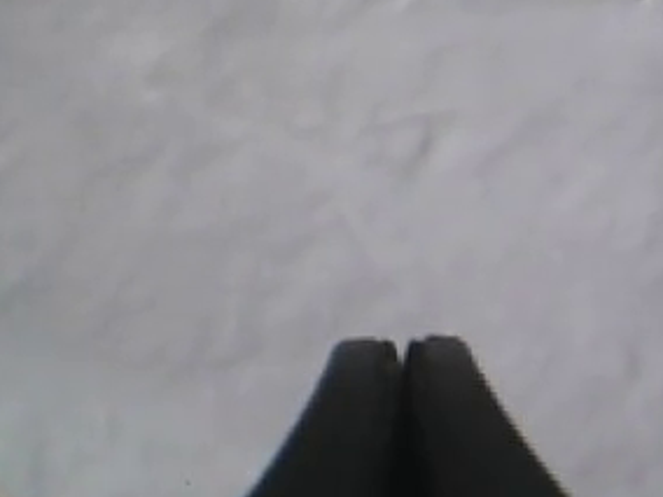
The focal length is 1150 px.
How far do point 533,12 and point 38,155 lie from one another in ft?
0.488

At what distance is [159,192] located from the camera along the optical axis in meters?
0.322

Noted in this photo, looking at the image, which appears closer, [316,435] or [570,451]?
[316,435]

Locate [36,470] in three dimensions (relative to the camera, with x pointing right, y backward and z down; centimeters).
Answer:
(-7.8, -32.2, 5.8)

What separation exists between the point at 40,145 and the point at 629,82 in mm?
169

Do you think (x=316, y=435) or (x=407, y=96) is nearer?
(x=316, y=435)

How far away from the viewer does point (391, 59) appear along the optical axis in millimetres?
303

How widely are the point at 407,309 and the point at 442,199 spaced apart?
0.095 ft

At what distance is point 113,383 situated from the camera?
0.318m

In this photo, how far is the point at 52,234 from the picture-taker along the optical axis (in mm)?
332

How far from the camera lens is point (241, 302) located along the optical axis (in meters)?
0.308

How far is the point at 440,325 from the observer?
0.288 metres

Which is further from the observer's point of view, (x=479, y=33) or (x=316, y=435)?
(x=479, y=33)

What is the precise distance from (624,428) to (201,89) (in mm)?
145

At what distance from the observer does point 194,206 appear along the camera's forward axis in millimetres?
317

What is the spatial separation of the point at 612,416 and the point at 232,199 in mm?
114

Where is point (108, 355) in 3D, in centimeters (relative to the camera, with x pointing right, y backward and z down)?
(-6.0, -32.0, 2.8)

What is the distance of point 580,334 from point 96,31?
6.54 inches

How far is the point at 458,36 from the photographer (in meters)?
0.297

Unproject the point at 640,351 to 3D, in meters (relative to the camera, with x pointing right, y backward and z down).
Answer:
(0.072, -0.269, 0.024)

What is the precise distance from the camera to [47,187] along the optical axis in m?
0.335
